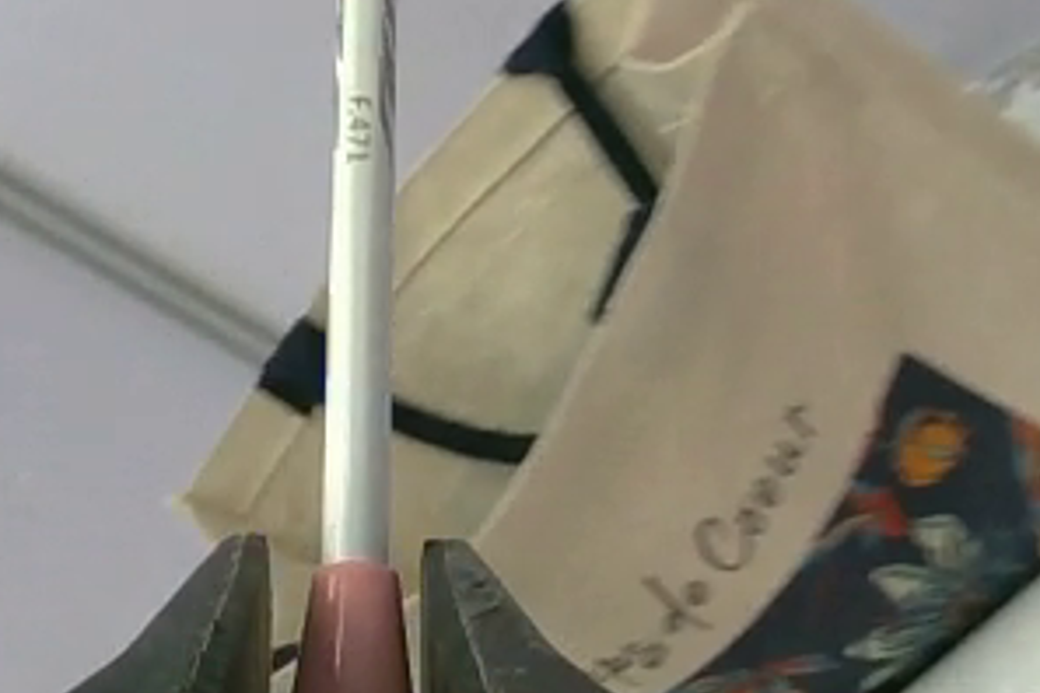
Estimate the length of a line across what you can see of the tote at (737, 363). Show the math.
True size ≈ 25.7 cm
Edge pixels: (444, 144), (1024, 579)
Apparent size = sqrt((1024 - 444)^2 + (579 - 144)^2) = 725 px
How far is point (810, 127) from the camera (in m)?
0.372
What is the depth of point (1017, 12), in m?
0.687
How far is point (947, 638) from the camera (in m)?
0.450
